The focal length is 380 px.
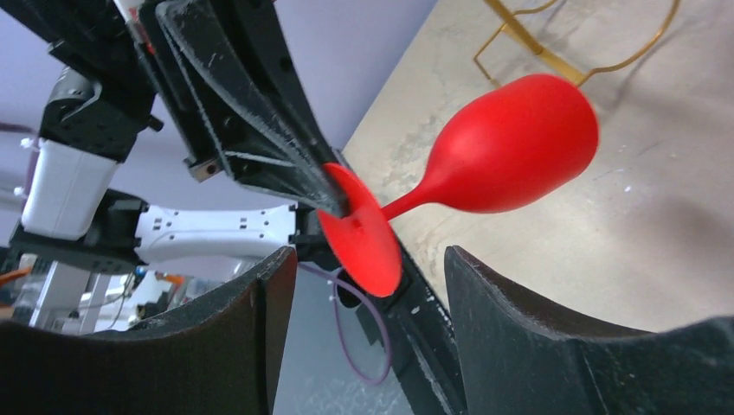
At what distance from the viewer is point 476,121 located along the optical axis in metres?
0.215

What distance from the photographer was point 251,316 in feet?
0.307

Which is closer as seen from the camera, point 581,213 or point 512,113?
point 512,113

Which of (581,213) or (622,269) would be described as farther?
(581,213)

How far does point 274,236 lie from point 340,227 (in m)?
0.296

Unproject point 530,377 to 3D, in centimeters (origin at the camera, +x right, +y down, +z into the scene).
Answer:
(2.9, 3.0, 6.8)

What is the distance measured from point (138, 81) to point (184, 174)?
1.571ft

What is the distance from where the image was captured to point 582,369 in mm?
52

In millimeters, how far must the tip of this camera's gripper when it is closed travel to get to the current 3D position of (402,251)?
415

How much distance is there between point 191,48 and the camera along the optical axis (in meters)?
0.166

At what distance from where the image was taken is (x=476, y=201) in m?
0.219

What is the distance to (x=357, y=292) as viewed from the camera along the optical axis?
58.2 cm

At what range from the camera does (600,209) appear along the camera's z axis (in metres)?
0.366

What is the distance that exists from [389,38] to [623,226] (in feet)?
1.737

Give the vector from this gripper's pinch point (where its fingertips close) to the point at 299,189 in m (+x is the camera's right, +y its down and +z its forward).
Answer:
(-0.039, -0.028, 0.056)

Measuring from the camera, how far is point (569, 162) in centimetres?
22.5

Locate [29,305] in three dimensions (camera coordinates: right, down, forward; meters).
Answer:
(-2.207, 0.590, 2.382)

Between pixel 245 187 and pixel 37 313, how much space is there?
3.344ft

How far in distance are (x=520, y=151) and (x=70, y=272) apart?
113.2 centimetres

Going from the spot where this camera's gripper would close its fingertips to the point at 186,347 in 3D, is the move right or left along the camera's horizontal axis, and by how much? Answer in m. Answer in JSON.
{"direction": "left", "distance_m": 0.029}

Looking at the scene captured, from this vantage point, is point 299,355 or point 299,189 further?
point 299,355

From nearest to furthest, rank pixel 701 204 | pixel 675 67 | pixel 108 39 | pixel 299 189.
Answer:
1. pixel 299 189
2. pixel 108 39
3. pixel 701 204
4. pixel 675 67

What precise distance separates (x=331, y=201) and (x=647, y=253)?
0.978ft

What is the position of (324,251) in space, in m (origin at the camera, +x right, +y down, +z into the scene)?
(-0.065, 0.049, 0.492)

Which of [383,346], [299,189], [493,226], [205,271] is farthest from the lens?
[205,271]

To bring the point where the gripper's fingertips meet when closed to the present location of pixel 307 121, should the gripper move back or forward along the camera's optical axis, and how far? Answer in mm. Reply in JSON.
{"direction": "forward", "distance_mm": 42}

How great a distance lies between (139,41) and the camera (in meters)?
0.173
